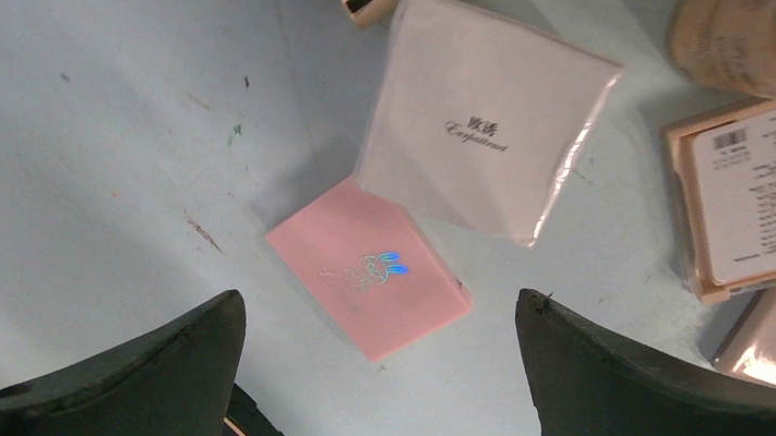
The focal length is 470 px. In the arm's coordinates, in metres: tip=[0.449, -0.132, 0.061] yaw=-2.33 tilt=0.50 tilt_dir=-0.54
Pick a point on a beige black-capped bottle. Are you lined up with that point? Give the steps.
Beige black-capped bottle: pixel (756, 44)
Going straight down, the gripper lands at: (392, 250)
Offset right in the picture ≈ 0.091 m
Offset up in the picture ≈ 0.074 m
Picture right, in the arm's axes = (cos(yaw), sin(yaw)) = (cos(-2.33), sin(-2.33)) = (-0.688, -0.725)
Picture up, in the arm's axes = (-sin(yaw), cos(yaw)) = (0.725, -0.688)
Move = offset right · picture right + offset up · picture up = 0.091 · (-0.688, -0.725) + 0.074 · (0.725, -0.688) = (-0.009, -0.117) m
New position = tip + move = (0.449, -0.132) + (-0.009, -0.117) = (0.440, -0.249) m
Distance to move = √((-0.009)² + (-0.117)²) = 0.117 m
Lined up (within 0.02 m)? 0.117 ≥ 0.02, so no
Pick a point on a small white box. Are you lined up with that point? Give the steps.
Small white box: pixel (492, 94)
Going straight down, the gripper lands at: (392, 250)
Offset right in the picture ≈ 0.030 m
Offset up in the picture ≈ 0.063 m
Picture right, in the arm's axes = (cos(yaw), sin(yaw)) = (cos(-2.33), sin(-2.33)) = (-0.688, -0.725)
Picture up, in the arm's axes = (-sin(yaw), cos(yaw)) = (0.725, -0.688)
Move = offset right · picture right + offset up · picture up = 0.030 · (-0.688, -0.725) + 0.063 · (0.725, -0.688) = (0.025, -0.065) m
New position = tip + move = (0.449, -0.132) + (0.025, -0.065) = (0.474, -0.197) m
Distance to move = √(0.025² + (-0.065)²) = 0.070 m
Lined up (within 0.02 m)? 0.070 ≥ 0.02, so no
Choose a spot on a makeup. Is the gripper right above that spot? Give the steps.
Makeup: pixel (756, 150)
Going straight down, the gripper lands at: (392, 250)
Offset right in the picture ≈ 0.121 m
Offset up in the picture ≈ 0.042 m
Picture right, in the arm's axes = (cos(yaw), sin(yaw)) = (cos(-2.33), sin(-2.33)) = (-0.688, -0.725)
Picture up, in the arm's axes = (-sin(yaw), cos(yaw)) = (0.725, -0.688)
Move = offset right · picture right + offset up · picture up = 0.121 · (-0.688, -0.725) + 0.042 · (0.725, -0.688) = (-0.053, -0.117) m
New position = tip + move = (0.449, -0.132) + (-0.053, -0.117) = (0.396, -0.249) m
Distance to move = √((-0.053)² + (-0.117)²) = 0.128 m
Lined up (within 0.02 m)? 0.128 ≥ 0.02, so no
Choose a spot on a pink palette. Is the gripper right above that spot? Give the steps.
Pink palette: pixel (351, 243)
Going straight down, the gripper lands at: (392, 250)
Offset right in the picture ≈ -0.016 m
Offset up in the picture ≈ 0.003 m
Picture right, in the arm's axes = (cos(yaw), sin(yaw)) = (cos(-2.33), sin(-2.33)) = (-0.688, -0.725)
Picture up, in the arm's axes = (-sin(yaw), cos(yaw)) = (0.725, -0.688)
Move = offset right · picture right + offset up · picture up = -0.016 · (-0.688, -0.725) + 0.003 · (0.725, -0.688) = (0.013, 0.010) m
New position = tip + move = (0.449, -0.132) + (0.013, 0.010) = (0.462, -0.122) m
Distance to move = √(0.013² + 0.010²) = 0.016 m
Lined up (within 0.02 m)? 0.016 < 0.02, so yes
